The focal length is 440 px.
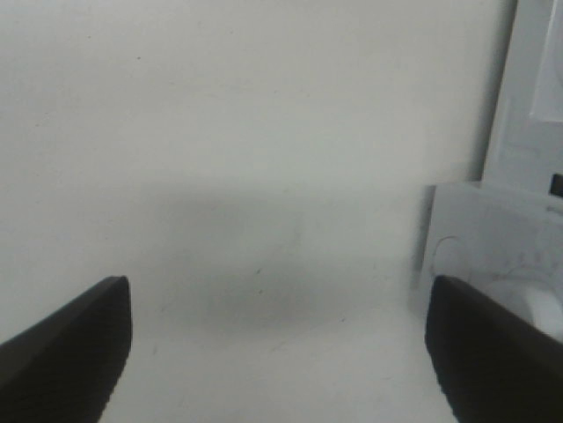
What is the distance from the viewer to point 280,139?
10.98 inches

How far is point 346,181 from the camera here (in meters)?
0.298

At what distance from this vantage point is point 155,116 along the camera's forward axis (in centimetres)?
25.5

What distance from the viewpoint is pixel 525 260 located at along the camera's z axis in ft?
0.724

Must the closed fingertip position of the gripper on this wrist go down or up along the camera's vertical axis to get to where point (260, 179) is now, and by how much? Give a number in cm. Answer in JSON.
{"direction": "up", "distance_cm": 4.1}

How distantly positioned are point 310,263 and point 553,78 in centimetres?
17.7

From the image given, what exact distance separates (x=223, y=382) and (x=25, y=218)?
167mm

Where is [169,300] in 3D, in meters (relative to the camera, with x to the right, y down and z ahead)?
(-0.072, 0.068, 0.283)

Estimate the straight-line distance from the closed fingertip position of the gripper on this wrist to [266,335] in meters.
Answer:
0.200

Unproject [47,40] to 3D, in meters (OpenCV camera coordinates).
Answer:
(-0.122, -0.081, 0.232)

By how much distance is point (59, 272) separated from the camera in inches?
10.25

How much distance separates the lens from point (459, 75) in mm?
302

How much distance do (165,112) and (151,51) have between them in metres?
0.034

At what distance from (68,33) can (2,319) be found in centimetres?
16.6

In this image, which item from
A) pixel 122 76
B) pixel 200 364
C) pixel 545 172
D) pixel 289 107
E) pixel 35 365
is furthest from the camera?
pixel 200 364

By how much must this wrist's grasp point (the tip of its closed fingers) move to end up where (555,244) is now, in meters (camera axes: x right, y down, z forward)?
(0.126, -0.008, 0.084)

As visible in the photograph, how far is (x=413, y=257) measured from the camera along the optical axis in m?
0.327

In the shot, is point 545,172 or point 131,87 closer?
point 545,172

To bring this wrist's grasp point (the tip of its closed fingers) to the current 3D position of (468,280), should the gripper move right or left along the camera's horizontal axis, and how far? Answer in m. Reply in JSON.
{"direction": "right", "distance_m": 0.109}

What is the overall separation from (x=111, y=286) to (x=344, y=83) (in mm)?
215

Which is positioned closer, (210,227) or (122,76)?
(122,76)

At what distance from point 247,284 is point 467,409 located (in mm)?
205

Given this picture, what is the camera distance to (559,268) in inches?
7.96

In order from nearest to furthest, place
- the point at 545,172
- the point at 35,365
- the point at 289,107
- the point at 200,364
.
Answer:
the point at 35,365, the point at 545,172, the point at 289,107, the point at 200,364

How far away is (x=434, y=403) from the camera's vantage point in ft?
1.201

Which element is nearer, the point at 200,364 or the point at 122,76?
the point at 122,76

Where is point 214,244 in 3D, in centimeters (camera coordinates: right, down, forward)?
(-4.3, 3.2, 28.3)
